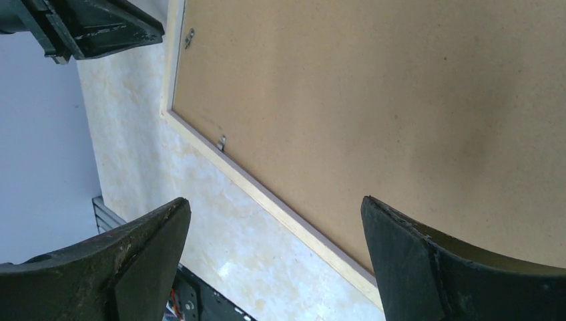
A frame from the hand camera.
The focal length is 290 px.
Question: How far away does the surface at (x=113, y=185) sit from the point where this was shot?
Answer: That's 56.8 centimeters.

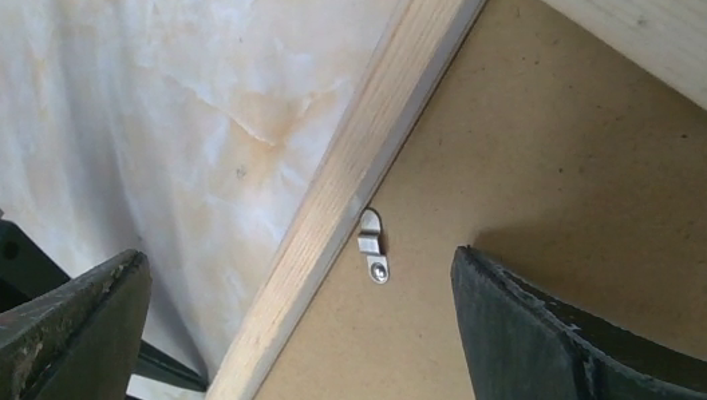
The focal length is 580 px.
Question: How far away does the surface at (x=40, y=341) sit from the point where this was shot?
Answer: That's 8.6 centimeters.

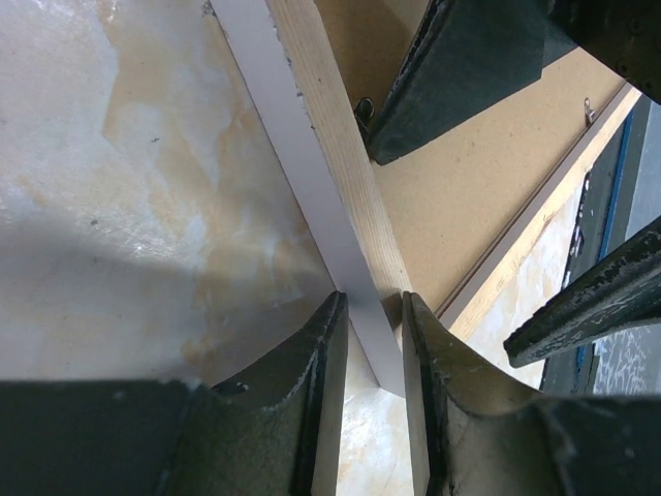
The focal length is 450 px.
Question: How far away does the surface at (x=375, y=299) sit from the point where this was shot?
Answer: That's 14.2 centimeters.

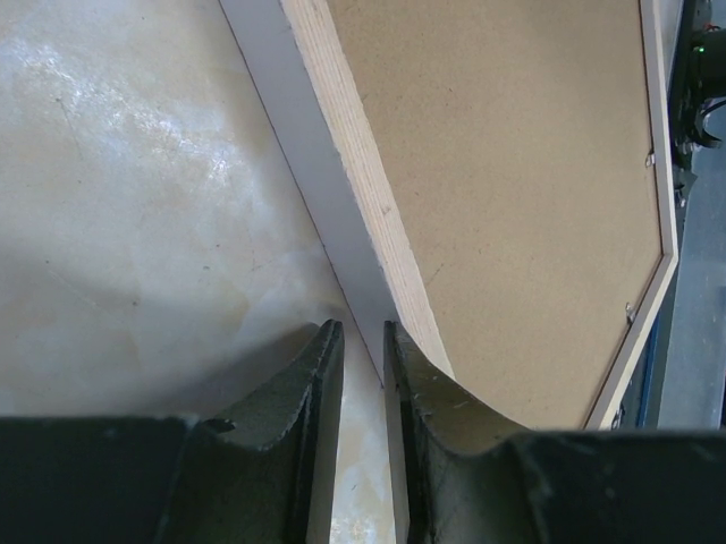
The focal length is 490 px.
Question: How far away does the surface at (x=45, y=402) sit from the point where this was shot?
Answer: That's 9.6 centimeters.

